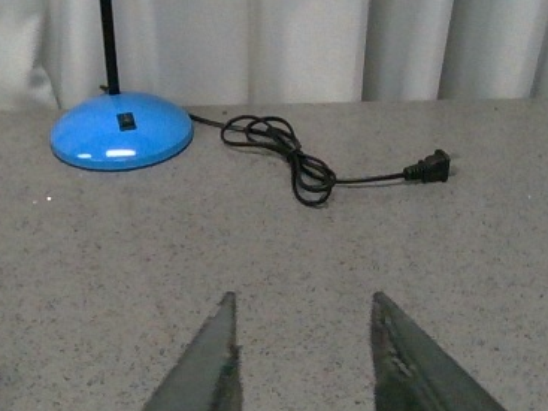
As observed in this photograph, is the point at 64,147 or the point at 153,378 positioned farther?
the point at 64,147

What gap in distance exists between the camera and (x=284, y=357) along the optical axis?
0.36m

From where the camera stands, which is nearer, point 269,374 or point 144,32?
point 269,374

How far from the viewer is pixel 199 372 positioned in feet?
0.26

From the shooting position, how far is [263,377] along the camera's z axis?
348 millimetres

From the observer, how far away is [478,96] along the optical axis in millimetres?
716

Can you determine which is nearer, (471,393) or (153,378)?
(471,393)

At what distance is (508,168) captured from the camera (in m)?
0.56

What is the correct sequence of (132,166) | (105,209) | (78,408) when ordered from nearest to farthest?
(78,408) → (105,209) → (132,166)

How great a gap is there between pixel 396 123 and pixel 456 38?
0.14 metres

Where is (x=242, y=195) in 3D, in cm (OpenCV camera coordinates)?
(-2.7, -0.9, 51.6)

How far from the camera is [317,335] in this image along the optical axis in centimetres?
37.7

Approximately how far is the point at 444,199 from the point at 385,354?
444 mm

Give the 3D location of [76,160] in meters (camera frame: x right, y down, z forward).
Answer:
(-0.184, -0.042, 0.544)

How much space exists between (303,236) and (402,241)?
0.247ft

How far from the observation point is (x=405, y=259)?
44.3 centimetres

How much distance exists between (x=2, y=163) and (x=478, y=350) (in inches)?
17.41

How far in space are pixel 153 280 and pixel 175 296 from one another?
0.95 inches

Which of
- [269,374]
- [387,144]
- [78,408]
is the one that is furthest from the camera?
[387,144]

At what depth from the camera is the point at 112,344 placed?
36.6cm

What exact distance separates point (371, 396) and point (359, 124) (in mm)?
359

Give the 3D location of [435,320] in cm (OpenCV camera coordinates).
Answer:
(10.3, 7.3, 39.2)

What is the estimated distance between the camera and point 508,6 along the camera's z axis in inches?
25.69
